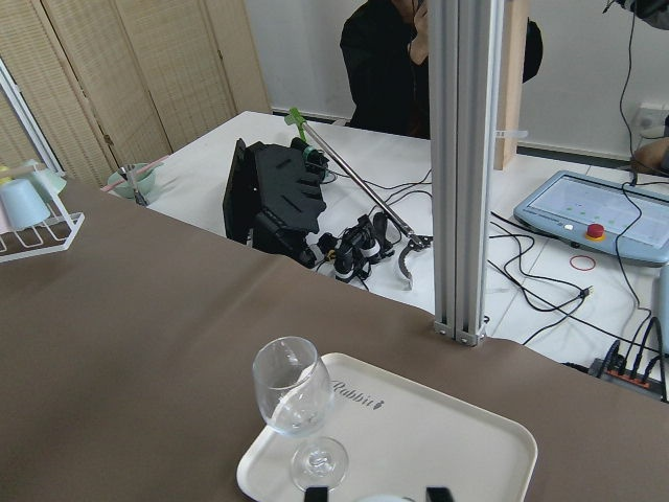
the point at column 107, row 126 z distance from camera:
1815 mm
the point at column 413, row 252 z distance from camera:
1017 mm
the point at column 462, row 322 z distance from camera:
661 mm
